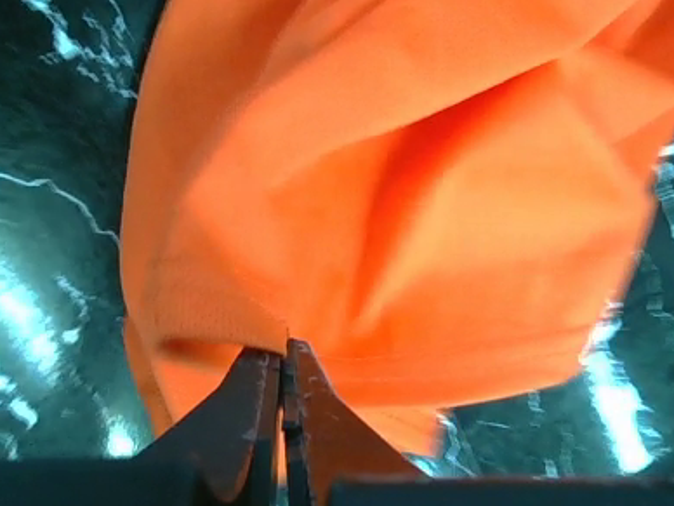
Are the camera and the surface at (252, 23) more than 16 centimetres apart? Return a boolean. True
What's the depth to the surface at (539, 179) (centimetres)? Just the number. 24.0
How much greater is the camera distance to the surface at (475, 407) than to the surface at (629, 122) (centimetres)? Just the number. 3.8
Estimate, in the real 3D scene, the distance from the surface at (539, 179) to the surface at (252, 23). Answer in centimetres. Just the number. 11.1
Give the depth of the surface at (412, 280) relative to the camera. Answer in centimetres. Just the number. 23.8
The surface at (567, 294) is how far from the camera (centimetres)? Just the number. 26.3
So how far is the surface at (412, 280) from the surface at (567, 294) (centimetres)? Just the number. 6.6
